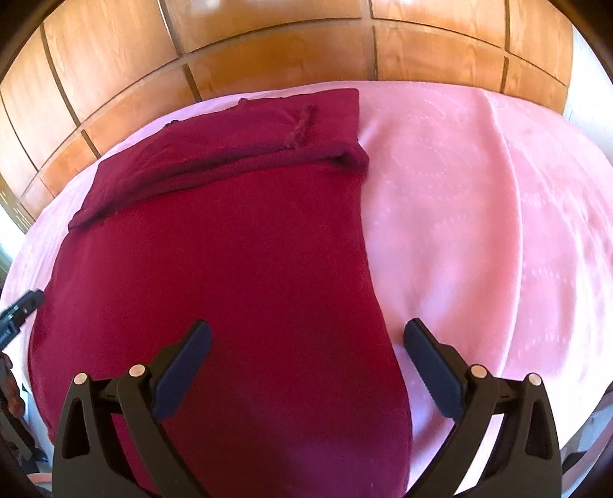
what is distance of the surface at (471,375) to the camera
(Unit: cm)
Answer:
6 centimetres
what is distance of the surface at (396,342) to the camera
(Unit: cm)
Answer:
10 centimetres
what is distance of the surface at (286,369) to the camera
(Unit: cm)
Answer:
10 centimetres
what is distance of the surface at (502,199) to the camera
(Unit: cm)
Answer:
14 centimetres
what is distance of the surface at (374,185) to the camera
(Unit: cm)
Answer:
16 centimetres
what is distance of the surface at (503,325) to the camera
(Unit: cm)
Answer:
9 centimetres
